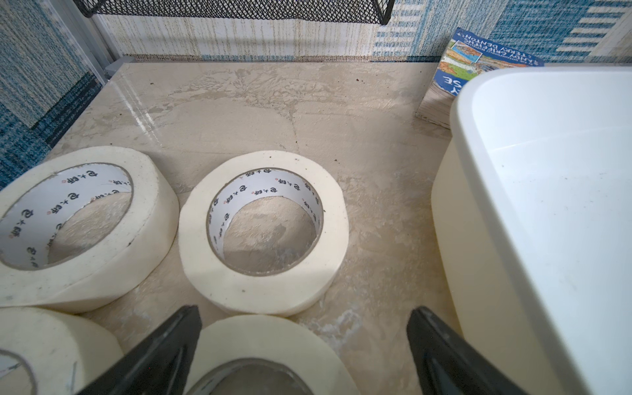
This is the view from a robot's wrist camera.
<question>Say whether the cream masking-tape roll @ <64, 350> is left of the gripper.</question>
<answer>Yes.</answer>
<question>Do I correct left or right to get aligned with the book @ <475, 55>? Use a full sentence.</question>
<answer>Compared with the jaws, the book @ <475, 55> is off to the right.</answer>
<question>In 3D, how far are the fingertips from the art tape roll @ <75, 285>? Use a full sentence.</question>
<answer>The straight-line distance between the gripper tips and the art tape roll @ <75, 285> is 13.4 centimeters.</answer>
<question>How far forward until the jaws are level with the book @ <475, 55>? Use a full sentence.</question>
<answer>Counting only the direction the gripper points, the book @ <475, 55> is ahead of the jaw tips by 28.7 centimeters.</answer>
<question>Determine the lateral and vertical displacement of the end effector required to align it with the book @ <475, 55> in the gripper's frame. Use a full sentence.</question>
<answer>Aligning the claw with the book @ <475, 55> in the gripper's own frame takes 22.8 centimeters to the right and 10.9 centimeters up.</answer>
